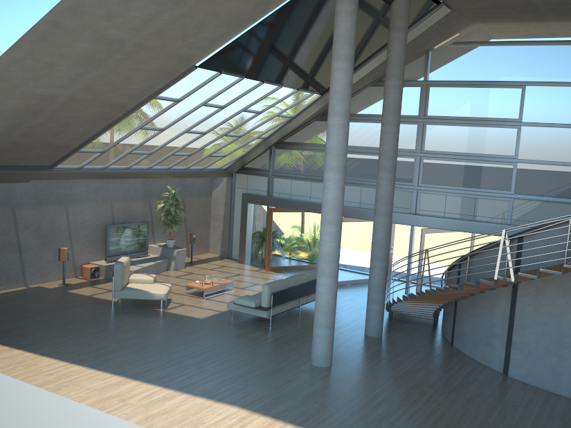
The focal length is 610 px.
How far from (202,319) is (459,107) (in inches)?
326

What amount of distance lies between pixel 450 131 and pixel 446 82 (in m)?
1.23

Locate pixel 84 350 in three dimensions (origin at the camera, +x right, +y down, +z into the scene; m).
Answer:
(-3.59, 2.44, 11.03)

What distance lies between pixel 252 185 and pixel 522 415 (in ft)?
40.3

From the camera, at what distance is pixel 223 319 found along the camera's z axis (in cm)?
1341

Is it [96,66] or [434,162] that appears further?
[434,162]

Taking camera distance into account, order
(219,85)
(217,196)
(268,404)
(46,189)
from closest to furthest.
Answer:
(268,404), (219,85), (46,189), (217,196)

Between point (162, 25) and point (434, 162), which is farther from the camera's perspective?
point (434, 162)

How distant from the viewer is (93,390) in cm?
930

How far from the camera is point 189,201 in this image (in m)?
20.2

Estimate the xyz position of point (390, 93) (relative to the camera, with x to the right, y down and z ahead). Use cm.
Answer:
(209, -240, 1227)

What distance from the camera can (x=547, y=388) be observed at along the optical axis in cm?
1021

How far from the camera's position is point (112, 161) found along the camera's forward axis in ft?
50.0

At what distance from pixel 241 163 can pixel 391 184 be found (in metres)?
7.85

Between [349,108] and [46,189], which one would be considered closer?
[349,108]

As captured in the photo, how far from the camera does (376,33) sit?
527 inches

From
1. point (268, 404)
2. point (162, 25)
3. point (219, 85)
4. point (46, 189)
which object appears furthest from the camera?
point (46, 189)

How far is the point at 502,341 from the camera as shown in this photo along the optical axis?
11.0 meters

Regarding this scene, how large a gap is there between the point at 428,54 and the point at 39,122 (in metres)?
9.54

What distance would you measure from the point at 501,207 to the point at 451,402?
7.05m

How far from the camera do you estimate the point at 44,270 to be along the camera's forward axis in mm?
15750

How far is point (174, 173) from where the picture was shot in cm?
1776

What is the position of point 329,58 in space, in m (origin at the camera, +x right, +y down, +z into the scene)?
(0.98, -3.48, 13.81)
